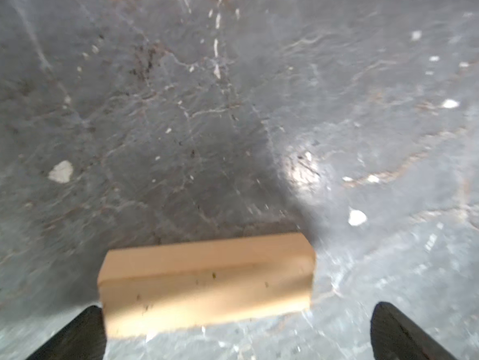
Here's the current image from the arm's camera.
Q: how long the tan wood block at pixel <206, 283> is? No need to be exact.
A: 7 centimetres.
Q: What is the distance between the camera and the tan wood block at pixel <206, 283>? No need to be exact.
A: 9 centimetres.
